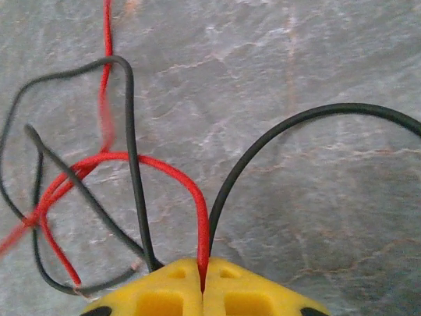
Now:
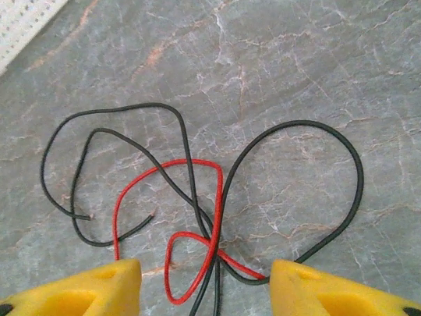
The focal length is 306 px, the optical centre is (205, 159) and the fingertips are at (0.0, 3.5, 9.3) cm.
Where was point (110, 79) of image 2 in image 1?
[74, 41]
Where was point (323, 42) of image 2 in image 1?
out of view
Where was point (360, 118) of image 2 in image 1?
out of view
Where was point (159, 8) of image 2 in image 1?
out of view
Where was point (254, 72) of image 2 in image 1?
[316, 17]
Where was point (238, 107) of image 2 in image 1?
[285, 87]
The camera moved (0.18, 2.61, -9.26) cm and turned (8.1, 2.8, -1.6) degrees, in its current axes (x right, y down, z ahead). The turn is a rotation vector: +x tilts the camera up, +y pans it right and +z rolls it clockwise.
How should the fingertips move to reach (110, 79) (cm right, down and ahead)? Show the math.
In image 1: (74, 41)
Lens distortion: small
With the camera's turn undone = (74, 41) rotated by (-8.1, -2.8, 1.6) degrees = (65, 83)
Shift in x = 65 - 110 = -45 px
Pixels from centre = 65 - 205 = -140 px
Depth = (focal length * move right - pixels from centre * move ahead) / shift = (306 * 0.18 - (-140) * (-9.26)) / (-45) = (55.08 - 1296.4) / (-45) = -1241.32 / (-45) = 27.6 cm
Right of the camera = (x - centre x) * depth / focal length = (110 - 205) * 27.6 / 306 = -8.6 cm
Down from the camera = (y - centre y) * depth / focal length = (79 - 159) * 27.6 / 306 = -7.2 cm
From the fingertips = (right, down, depth) - fingertips = (-8.6, -7.2, 27.6) - (0.0, 3.5, 9.3) = (-8.6, -10.7, 18.3) cm
Between the fingers? no
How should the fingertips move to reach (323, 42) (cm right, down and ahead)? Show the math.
In image 1: out of view, so can't triangulate
Depth ≈ 18.9 cm
Right of the camera = (x - centre x) * depth / focal length = (323 - 205) * 18.9 / 306 = 7.3 cm
Down from the camera = (y - centre y) * depth / focal length = (42 - 159) * 18.9 / 306 = -7.2 cm
From the fingertips = (right, down, depth) - fingertips = (7.3, -7.2, 18.9) - (0.0, 3.5, 9.3) = (7.3, -10.7, 9.6) cm
Between the fingers? no
